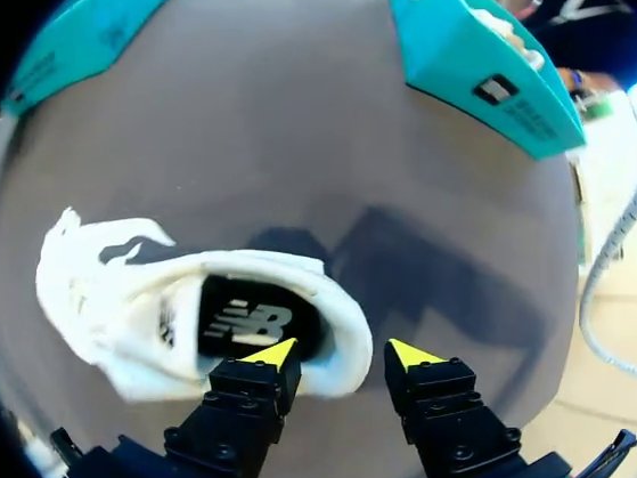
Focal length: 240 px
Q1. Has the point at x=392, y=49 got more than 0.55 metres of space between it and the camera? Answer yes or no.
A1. no

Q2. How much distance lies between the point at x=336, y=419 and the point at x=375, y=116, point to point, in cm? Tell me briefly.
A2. The Euclidean distance from the point at x=336, y=419 to the point at x=375, y=116 measures 32.5 centimetres.

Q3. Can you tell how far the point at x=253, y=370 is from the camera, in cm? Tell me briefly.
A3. The point at x=253, y=370 has a depth from the camera of 8.2 centimetres.

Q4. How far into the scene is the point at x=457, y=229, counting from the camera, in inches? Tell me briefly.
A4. The camera sees the point at x=457, y=229 at a depth of 9.8 inches.

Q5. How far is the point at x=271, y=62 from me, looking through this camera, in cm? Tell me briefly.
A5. Measured from the camera, the point at x=271, y=62 is 21.3 centimetres away.

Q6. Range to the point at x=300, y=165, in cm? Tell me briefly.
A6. Along the camera's viewing axis, the point at x=300, y=165 is 21.1 centimetres out.

